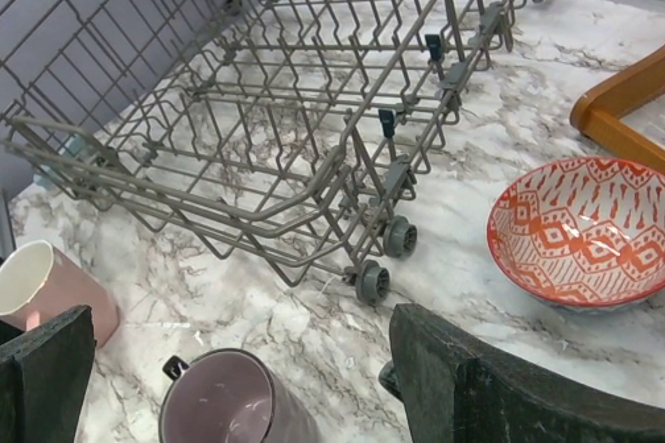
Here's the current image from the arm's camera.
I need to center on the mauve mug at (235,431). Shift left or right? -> left
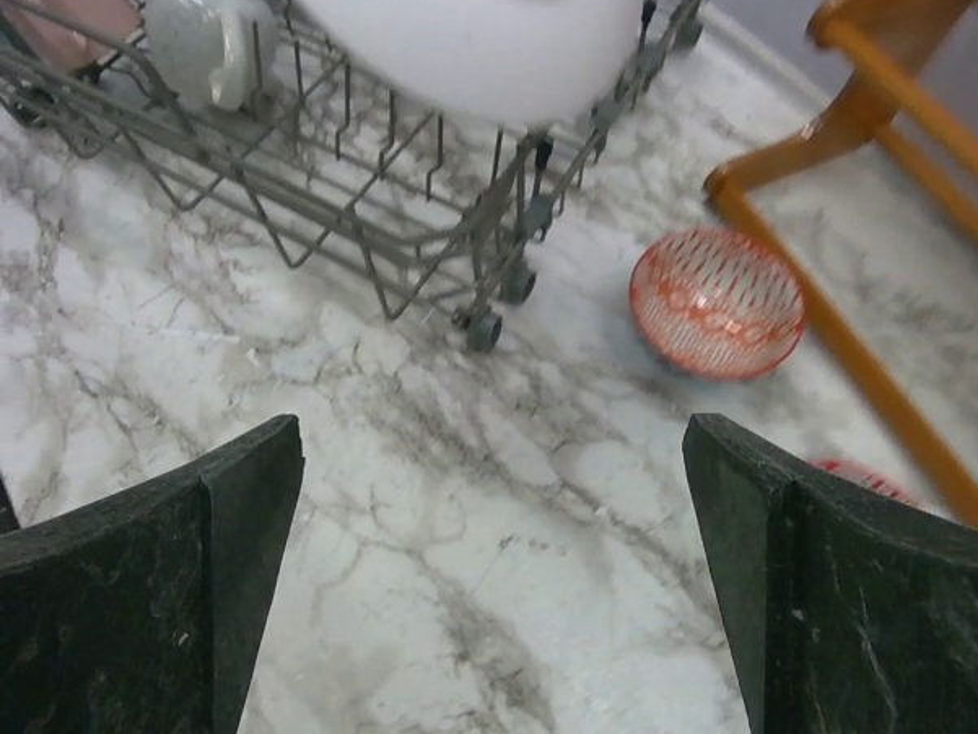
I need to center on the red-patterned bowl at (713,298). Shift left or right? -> right
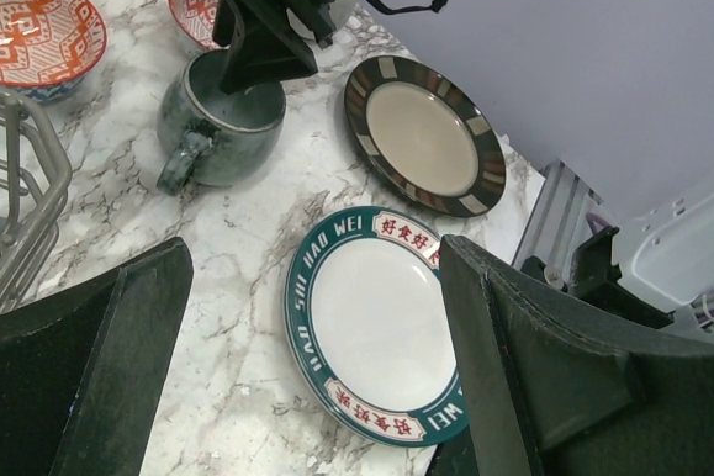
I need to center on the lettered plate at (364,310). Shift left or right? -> right
